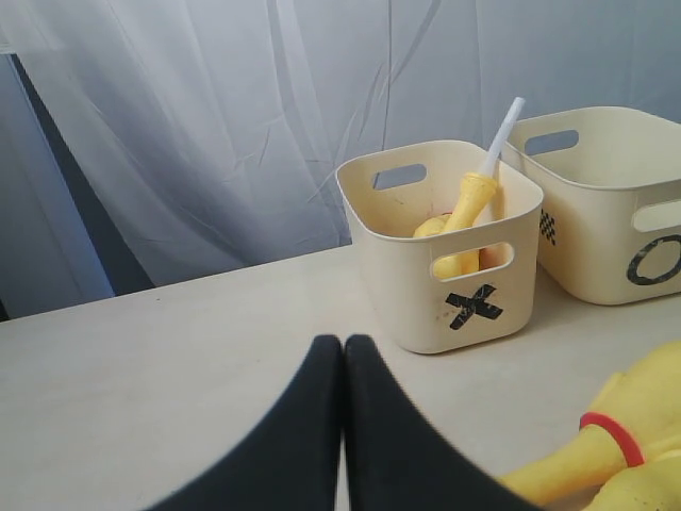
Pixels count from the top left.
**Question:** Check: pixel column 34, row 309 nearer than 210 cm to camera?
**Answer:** yes

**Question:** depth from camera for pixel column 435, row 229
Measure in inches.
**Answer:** ~23.9 in

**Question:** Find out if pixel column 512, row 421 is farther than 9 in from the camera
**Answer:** yes

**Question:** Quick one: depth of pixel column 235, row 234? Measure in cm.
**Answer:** ~98.9 cm

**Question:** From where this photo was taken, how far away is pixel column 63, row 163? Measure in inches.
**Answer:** ~37.2 in

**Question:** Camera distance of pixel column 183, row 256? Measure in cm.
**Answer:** ~104.8 cm

